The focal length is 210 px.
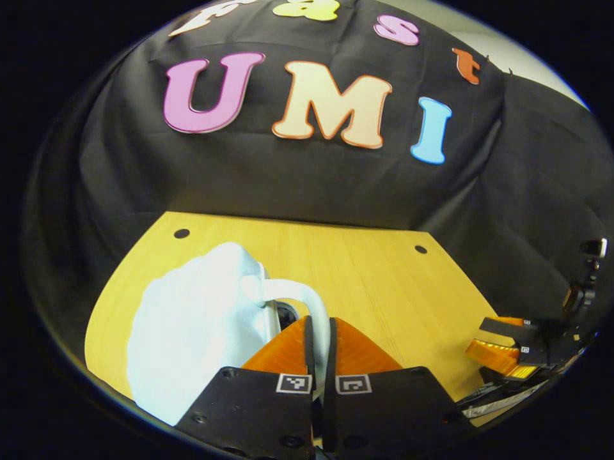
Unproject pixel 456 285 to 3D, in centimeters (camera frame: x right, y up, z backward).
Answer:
(48.2, -20.7, -50.9)

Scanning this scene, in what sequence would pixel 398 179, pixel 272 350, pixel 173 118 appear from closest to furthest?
pixel 272 350 → pixel 173 118 → pixel 398 179

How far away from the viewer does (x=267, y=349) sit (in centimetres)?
8.9

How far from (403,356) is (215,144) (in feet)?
2.592

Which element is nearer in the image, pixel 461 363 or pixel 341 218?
pixel 461 363

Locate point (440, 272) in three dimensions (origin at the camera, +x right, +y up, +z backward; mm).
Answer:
(442, -161, -564)

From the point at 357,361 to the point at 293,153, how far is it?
23.90 inches

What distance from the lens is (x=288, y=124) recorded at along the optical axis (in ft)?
1.718

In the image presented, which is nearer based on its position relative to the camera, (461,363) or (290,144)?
(461,363)

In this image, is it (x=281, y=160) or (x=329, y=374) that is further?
(x=281, y=160)

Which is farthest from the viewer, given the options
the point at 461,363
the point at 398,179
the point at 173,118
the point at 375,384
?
the point at 398,179

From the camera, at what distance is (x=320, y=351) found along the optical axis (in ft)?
0.320

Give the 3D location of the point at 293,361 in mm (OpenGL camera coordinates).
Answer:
(-8, -71, -79)

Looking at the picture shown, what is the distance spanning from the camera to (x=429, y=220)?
0.798 meters

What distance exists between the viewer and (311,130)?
0.541 metres

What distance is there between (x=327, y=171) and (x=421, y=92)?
50.0 centimetres

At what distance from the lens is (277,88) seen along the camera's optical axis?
0.453m

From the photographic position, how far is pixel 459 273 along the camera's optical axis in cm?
57.0

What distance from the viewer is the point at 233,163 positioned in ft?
1.893

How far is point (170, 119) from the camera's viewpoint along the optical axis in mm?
442

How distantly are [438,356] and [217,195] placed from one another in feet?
2.656

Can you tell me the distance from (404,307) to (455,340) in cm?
18.0

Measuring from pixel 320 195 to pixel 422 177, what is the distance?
40.8 cm
